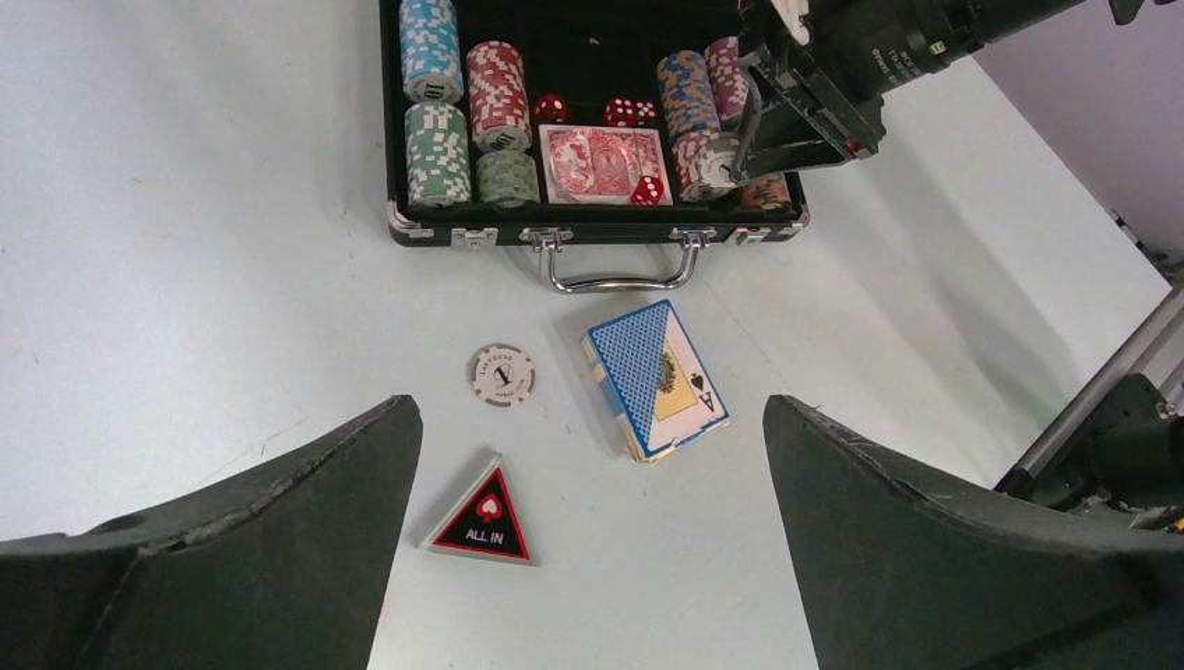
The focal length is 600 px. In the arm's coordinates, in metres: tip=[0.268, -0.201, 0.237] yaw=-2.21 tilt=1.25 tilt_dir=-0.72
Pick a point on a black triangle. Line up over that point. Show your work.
Black triangle: at (482, 531)
Where the gripper would land: (498, 496)
Offset right in the image ≈ -0.008 m
Offset up in the image ≈ -0.020 m
Image right, in the arm's axes = (cos(yaw), sin(yaw)) = (cos(-2.21), sin(-2.21)) = (-0.597, -0.803)
Image up, in the arm's axes = (-sin(yaw), cos(yaw)) = (0.803, -0.597)
Move = offset right × image right + offset up × image up = -0.008 × (-0.597, -0.803) + (-0.020) × (0.803, -0.597) = (-0.011, 0.018) m
New position = tip + move = (0.268, -0.201) + (-0.011, 0.018) = (0.257, -0.183) m
Distance to move = √((-0.011)² + 0.018²) = 0.021 m
Lined up to begin with (within 0.02 m)? 0.021 ≥ 0.02, so no
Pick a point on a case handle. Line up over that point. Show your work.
Case handle: at (545, 237)
Where the gripper would land: (498, 496)
Offset right in the image ≈ 0.018 m
Offset up in the image ≈ 0.158 m
Image right, in the arm's axes = (cos(yaw), sin(yaw)) = (cos(-2.21), sin(-2.21)) = (-0.597, -0.803)
Image up, in the arm's axes = (-sin(yaw), cos(yaw)) = (0.803, -0.597)
Move = offset right × image right + offset up × image up = 0.018 × (-0.597, -0.803) + 0.158 × (0.803, -0.597) = (0.116, -0.109) m
New position = tip + move = (0.268, -0.201) + (0.116, -0.109) = (0.384, -0.310) m
Distance to move = √(0.116² + (-0.109)²) = 0.159 m
Lined up to begin with (within 0.02 m)? 0.159 ≥ 0.02, so no
